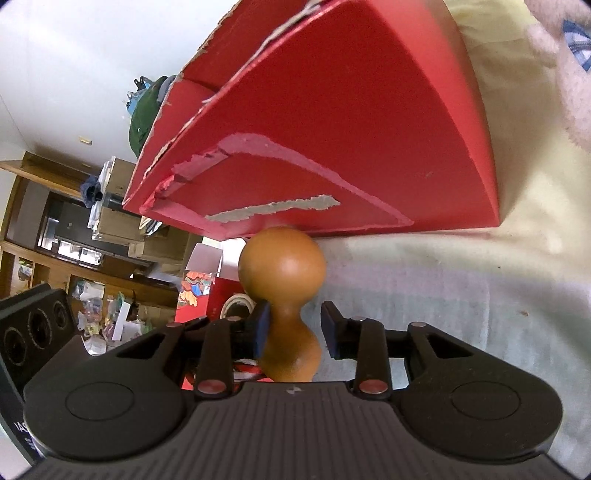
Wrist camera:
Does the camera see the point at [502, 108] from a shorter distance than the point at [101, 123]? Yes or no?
Yes.
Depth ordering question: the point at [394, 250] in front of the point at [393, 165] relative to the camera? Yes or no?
No.
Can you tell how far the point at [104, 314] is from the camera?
About 198.9 cm.
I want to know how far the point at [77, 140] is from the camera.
About 127.3 cm.
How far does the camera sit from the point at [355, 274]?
About 17.0 cm.
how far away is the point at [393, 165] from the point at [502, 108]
About 11.0 cm.
